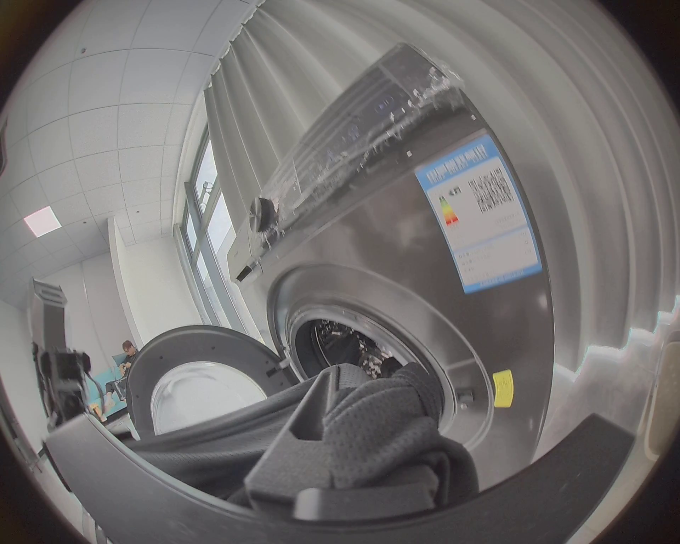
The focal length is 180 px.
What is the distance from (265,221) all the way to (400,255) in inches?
8.05

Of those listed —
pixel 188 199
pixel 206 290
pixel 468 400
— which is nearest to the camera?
pixel 468 400

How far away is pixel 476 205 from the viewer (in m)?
0.113

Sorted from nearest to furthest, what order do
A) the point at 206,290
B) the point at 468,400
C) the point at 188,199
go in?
the point at 468,400 → the point at 188,199 → the point at 206,290

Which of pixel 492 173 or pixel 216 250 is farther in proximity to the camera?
pixel 216 250

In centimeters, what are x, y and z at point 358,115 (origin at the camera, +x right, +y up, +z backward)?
(1.7, 14.5, -13.9)

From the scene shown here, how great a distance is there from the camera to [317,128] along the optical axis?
6.95 inches

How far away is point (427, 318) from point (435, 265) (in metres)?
0.057

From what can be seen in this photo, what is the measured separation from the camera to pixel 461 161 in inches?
4.29

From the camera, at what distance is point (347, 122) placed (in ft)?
0.487

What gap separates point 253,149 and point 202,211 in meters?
1.970

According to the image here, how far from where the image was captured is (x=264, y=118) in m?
0.750

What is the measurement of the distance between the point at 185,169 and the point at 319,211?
10.302ft

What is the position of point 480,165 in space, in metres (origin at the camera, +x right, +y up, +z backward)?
(0.101, 0.077, -0.102)

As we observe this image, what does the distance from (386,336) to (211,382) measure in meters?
0.390

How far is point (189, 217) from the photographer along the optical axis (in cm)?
264.9

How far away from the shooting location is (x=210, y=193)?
183.9cm

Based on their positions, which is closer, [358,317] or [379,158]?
[379,158]

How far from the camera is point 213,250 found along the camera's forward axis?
7.659 ft

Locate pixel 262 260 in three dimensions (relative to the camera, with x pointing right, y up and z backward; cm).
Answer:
(-14.2, 2.0, -32.3)

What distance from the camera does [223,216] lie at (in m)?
1.892

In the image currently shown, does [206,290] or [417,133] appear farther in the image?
[206,290]

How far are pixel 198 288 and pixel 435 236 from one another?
13.162 ft
